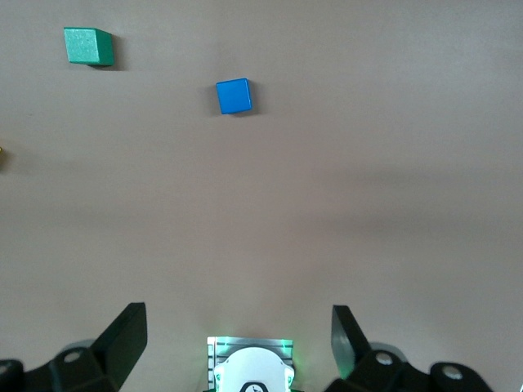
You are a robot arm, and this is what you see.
Image-frame vertical shift to point the gripper at the blue block located at [233, 91]	up
fingertip-to-blue block located at [233, 91] lateral offset	left 3.4 cm
the blue block located at [233, 91] along-axis offset from fingertips	36.4 cm
